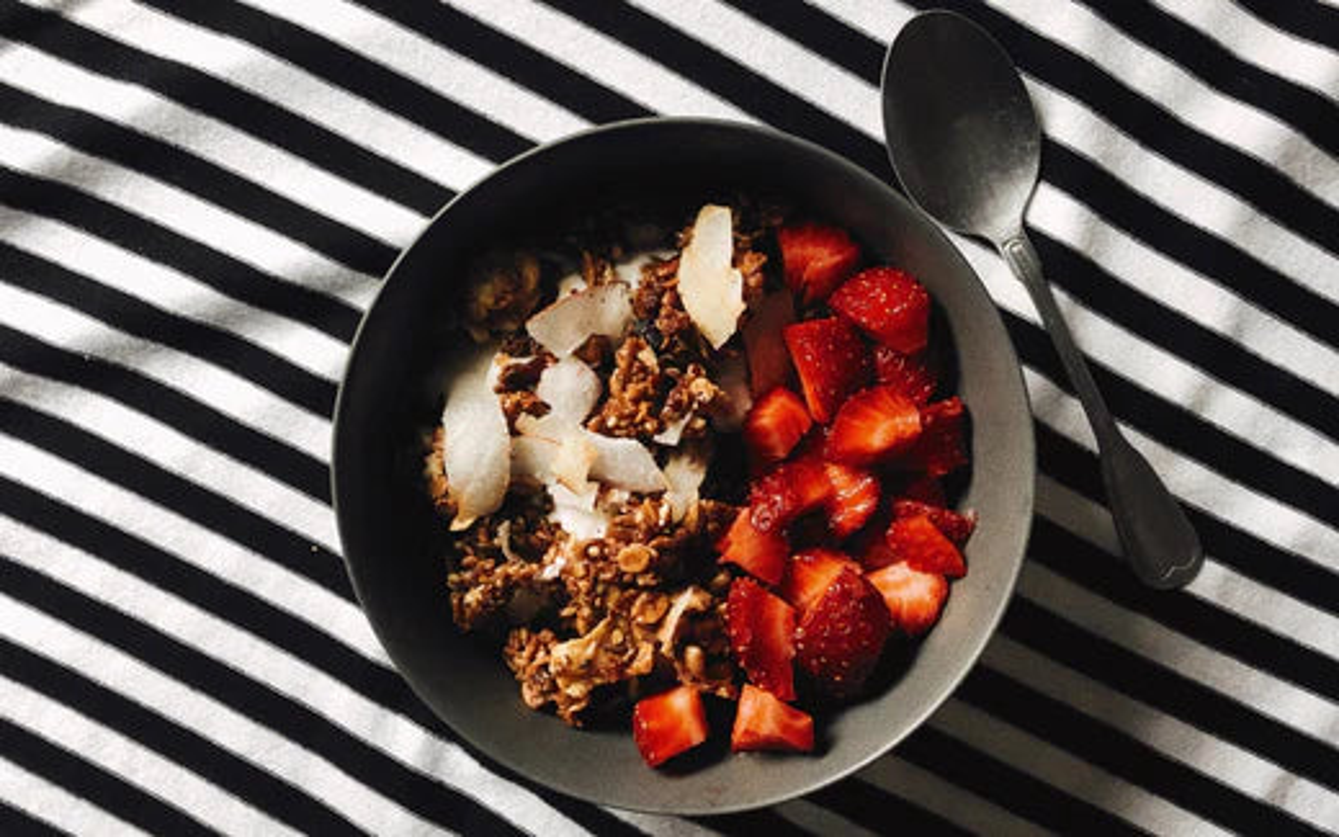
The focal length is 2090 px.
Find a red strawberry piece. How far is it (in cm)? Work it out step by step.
Location: (843, 634)
Edges: (827, 691), (858, 575)
Apparent size = sqrt((858 - 827)^2 + (691 - 575)^2) = 120 px
Real size ≈ 2.7 cm
Depth = focal length * real size / apparent size = 2090 * 2.7 / 120 = 47.0 cm
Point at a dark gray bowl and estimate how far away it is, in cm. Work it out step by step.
Location: (415, 392)
Edges: (338, 516), (1023, 397)
Apparent size = sqrt((1023 - 338)^2 + (516 - 397)^2) = 695 px
Real size ≈ 16.1 cm
Depth = focal length * real size / apparent size = 2090 * 16.1 / 695 = 48.4 cm
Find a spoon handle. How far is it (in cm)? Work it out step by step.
Location: (1121, 462)
Edges: (1013, 235), (1180, 585)
Apparent size = sqrt((1180 - 1013)^2 + (585 - 235)^2) = 388 px
Real size ≈ 9.4 cm
Depth = focal length * real size / apparent size = 2090 * 9.4 / 388 = 50.6 cm
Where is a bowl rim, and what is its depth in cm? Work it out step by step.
Location: (830, 158)
Edges: (454, 199), (923, 719)
Apparent size = sqrt((923 - 454)^2 + (719 - 199)^2) = 700 px
Real size ≈ 15.8 cm
Depth = focal length * real size / apparent size = 2090 * 15.8 / 700 = 47.2 cm
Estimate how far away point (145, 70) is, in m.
0.525
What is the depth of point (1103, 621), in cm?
52.1
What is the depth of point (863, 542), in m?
0.492
